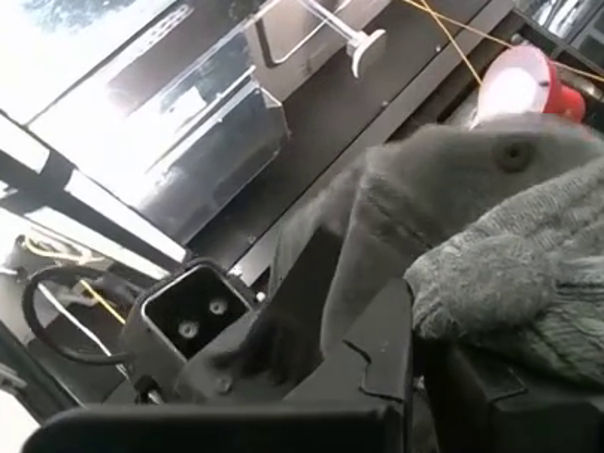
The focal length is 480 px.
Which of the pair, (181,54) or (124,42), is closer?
(124,42)

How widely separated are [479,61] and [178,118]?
2.529 m

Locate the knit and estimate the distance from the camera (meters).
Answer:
(485, 297), 0.077 meters

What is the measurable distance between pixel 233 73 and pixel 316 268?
3.101 meters

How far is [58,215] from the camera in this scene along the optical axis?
1.532 metres

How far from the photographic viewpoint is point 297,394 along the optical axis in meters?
0.062

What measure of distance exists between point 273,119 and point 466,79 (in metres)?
1.663

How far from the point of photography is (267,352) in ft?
0.574

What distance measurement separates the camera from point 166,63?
2630mm

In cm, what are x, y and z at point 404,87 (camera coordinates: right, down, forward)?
(84.9, -114.7, 387.4)

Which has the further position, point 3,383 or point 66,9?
point 66,9

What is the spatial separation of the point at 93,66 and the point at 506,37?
3.264 m

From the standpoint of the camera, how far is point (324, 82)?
3.918 m

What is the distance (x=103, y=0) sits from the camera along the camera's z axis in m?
2.192

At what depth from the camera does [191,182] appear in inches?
132.08

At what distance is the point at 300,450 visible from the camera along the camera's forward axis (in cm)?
3.7

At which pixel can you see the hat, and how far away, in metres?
(591, 274), 0.078 metres

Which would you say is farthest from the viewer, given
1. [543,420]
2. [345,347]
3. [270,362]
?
[270,362]

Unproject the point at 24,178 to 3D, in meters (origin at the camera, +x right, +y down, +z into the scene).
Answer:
(-0.687, -0.123, 1.322)
